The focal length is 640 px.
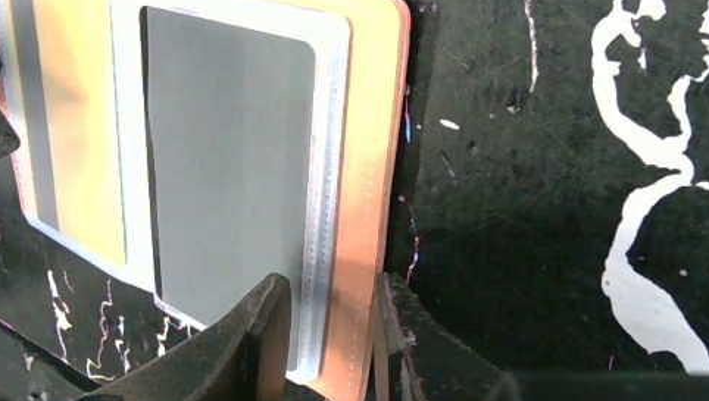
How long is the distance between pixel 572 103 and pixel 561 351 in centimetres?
5.2

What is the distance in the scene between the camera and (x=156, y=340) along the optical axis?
0.222 m

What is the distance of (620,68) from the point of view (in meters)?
0.109

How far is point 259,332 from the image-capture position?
0.105 m

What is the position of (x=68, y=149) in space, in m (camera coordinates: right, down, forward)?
(-0.089, -0.016, 0.200)

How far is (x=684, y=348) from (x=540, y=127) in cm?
4.9

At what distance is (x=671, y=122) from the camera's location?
10.7 cm

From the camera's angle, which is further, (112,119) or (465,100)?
(112,119)

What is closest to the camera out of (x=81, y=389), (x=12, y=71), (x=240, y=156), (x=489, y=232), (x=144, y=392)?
(x=144, y=392)

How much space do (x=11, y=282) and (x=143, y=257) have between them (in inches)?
4.70

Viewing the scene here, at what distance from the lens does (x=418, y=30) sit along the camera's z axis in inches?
5.09

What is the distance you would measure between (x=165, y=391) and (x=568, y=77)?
3.36 inches

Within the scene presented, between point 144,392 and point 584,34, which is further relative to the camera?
point 584,34

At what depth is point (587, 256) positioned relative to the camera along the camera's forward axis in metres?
0.123

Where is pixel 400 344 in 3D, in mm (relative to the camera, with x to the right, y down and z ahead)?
(7, 22, 97)

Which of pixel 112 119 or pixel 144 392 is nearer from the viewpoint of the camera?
pixel 144 392

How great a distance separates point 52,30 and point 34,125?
0.036 m

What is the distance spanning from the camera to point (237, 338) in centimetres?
9.9

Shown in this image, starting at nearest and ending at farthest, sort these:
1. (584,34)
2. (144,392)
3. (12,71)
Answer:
1. (144,392)
2. (584,34)
3. (12,71)

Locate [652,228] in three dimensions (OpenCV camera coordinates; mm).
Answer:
(54, 5, 114)

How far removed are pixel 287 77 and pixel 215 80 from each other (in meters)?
0.023

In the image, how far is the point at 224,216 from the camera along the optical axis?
0.551 ft

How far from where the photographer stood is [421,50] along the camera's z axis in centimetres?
13.0
